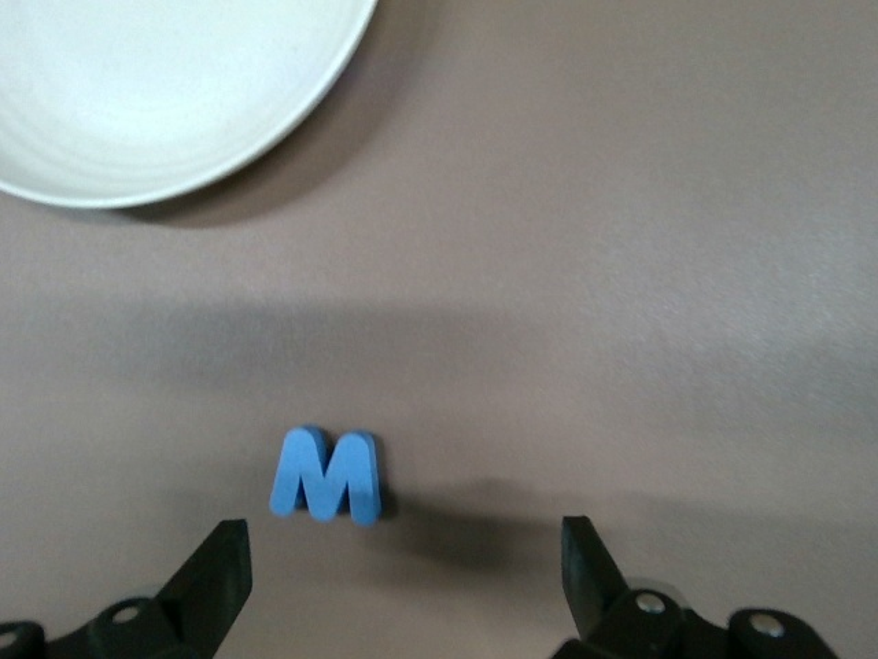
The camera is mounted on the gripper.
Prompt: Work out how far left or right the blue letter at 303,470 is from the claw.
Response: left by 36 millimetres

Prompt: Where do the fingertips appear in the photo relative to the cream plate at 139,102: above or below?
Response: below

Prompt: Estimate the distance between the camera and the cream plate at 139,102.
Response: 195 millimetres

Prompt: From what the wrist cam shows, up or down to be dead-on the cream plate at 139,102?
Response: up

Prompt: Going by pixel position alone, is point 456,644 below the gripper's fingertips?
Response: yes

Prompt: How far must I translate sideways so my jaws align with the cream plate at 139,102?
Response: left by 101 millimetres

